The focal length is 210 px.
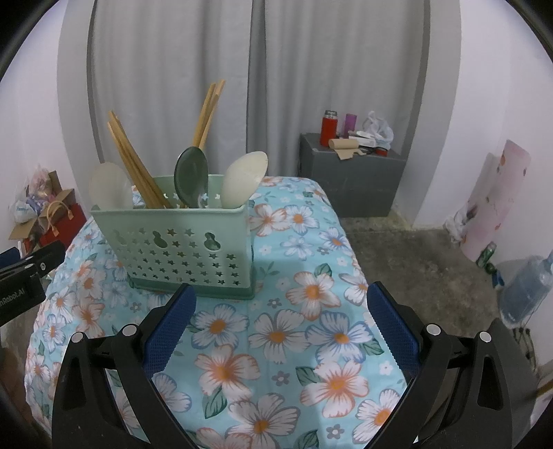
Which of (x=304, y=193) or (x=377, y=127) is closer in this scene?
(x=304, y=193)

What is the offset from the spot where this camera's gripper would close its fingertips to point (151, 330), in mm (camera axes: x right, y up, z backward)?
(-49, -1, 69)

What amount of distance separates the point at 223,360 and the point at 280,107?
1.02 m

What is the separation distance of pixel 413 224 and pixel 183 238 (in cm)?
132.6

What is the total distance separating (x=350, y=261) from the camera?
29.6 centimetres

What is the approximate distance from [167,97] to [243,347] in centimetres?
115.8

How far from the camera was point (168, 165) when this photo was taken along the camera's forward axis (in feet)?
3.54

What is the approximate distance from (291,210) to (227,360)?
0.26m

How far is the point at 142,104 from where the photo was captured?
2.676 ft

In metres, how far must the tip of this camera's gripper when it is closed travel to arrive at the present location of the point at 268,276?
0.14

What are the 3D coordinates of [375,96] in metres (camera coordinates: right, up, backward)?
(0.555, 0.784, -1.003)

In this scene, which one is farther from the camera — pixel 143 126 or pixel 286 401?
pixel 143 126

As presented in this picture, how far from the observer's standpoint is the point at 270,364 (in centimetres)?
18.2

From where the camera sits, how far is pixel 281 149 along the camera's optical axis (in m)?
1.10

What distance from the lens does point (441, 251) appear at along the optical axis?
100.7 centimetres

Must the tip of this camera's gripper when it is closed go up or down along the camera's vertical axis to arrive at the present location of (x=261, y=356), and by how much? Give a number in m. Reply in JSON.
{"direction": "down", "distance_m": 0.096}

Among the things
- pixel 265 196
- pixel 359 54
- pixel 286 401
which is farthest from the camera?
pixel 359 54

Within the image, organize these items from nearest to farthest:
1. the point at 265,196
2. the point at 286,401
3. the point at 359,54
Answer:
the point at 286,401 < the point at 265,196 < the point at 359,54

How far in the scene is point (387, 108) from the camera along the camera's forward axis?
105.4cm

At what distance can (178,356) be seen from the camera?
0.578 ft

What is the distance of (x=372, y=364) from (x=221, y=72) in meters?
1.10

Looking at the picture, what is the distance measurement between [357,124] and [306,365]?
1275mm

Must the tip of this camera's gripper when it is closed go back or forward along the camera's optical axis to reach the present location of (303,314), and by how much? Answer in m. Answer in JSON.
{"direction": "forward", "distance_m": 0.095}

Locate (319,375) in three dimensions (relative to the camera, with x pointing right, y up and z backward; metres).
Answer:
(0.038, -0.149, -0.172)

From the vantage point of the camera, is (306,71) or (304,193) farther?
(306,71)

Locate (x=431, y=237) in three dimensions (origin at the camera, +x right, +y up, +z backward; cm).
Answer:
(95.0, -6.5, -110.4)

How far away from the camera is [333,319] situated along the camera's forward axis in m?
0.22
